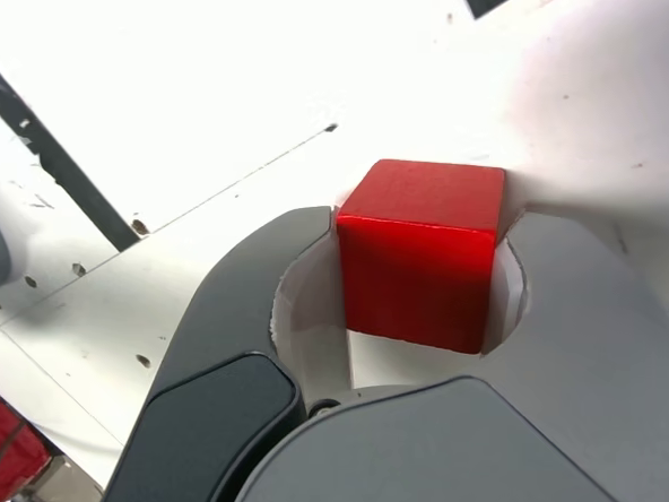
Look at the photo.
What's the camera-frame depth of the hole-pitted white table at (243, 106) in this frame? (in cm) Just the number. 15.3
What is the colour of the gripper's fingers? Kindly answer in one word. Grey
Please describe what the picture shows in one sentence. The picture shows a wrist-level view of a grey gripper with a red block between its fingers, over a white surface marked with small dark holes and thin lines.
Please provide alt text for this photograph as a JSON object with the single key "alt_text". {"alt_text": "A red cube positioned between the grey fingers of a gripper above a white surface dotted with holes."}
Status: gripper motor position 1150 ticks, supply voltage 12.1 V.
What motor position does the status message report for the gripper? The reported gripper motor position is 1150 ticks.
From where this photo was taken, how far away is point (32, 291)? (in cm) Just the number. 27.2
